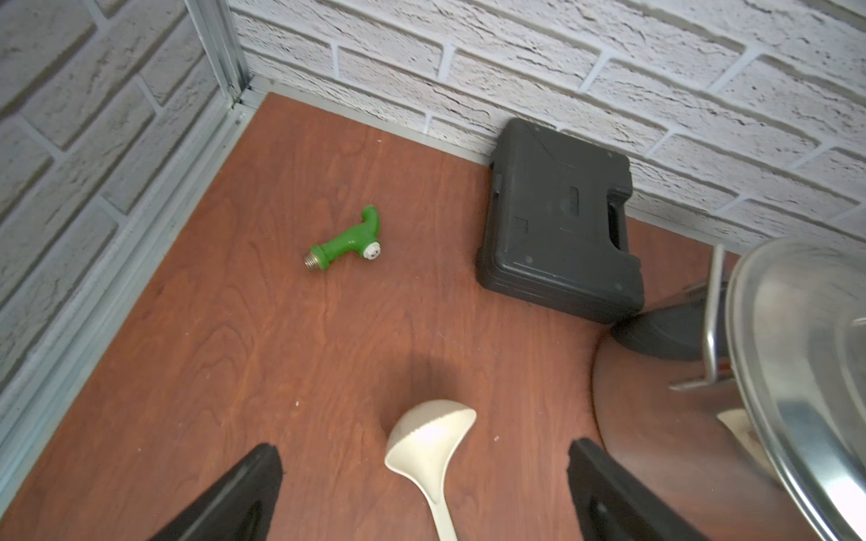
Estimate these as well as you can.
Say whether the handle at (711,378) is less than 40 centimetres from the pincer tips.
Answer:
Yes.
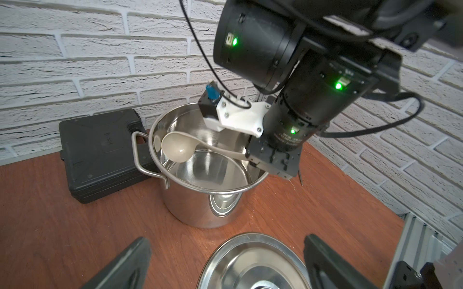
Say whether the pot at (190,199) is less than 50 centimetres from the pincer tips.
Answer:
Yes.
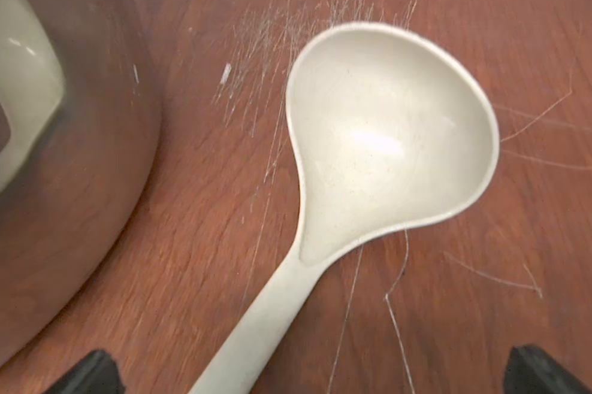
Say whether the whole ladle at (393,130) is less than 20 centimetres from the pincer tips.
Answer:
Yes.
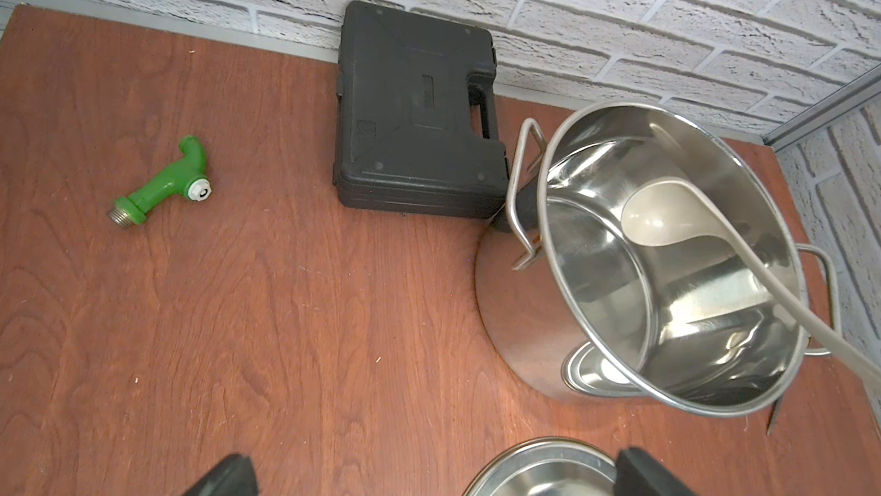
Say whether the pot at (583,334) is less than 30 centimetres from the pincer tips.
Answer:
Yes.
